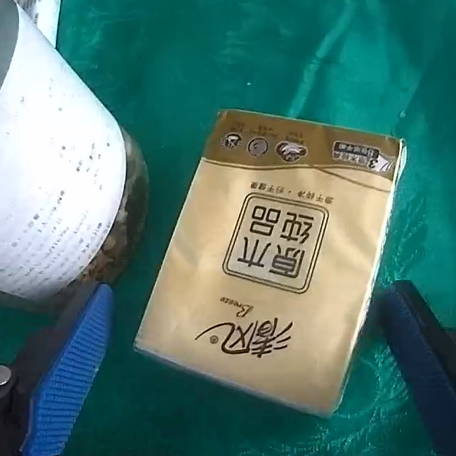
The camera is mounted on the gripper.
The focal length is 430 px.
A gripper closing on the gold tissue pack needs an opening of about 5.3 centimeters.
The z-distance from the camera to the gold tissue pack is 10.2 centimeters.
